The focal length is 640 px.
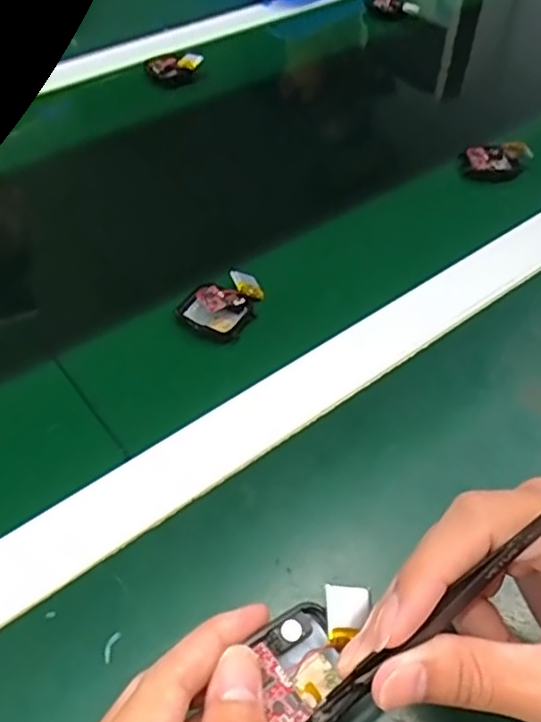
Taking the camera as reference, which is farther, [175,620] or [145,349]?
[145,349]

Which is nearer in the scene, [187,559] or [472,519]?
[472,519]

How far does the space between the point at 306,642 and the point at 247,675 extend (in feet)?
0.112

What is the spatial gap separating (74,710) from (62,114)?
62.1 cm

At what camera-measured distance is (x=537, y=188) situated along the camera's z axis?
1.769ft

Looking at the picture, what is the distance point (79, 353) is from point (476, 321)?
0.257 meters

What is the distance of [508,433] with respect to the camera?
0.364 m

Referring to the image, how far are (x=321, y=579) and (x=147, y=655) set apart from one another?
0.284ft

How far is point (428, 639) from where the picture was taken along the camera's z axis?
0.202 m

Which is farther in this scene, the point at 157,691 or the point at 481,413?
the point at 481,413

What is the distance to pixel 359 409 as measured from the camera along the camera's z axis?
36.9 cm

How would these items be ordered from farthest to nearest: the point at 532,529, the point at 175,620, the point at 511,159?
the point at 511,159
the point at 175,620
the point at 532,529

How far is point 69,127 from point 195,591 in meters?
0.589

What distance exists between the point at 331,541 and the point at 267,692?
10.9 cm

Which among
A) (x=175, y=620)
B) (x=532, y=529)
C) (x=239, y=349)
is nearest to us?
(x=532, y=529)

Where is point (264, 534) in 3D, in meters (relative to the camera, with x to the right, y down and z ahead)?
(-0.003, 0.087, 0.319)

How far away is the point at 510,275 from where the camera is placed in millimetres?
442

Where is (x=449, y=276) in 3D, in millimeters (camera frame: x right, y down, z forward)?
(124, -58, 440)

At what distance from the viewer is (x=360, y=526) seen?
1.070 ft

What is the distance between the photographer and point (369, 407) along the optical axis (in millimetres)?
369

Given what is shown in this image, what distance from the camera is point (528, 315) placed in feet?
1.369

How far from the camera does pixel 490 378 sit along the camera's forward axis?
38.2 centimetres

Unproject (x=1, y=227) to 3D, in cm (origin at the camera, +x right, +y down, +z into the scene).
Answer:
(-44.7, -22.2, 108.5)
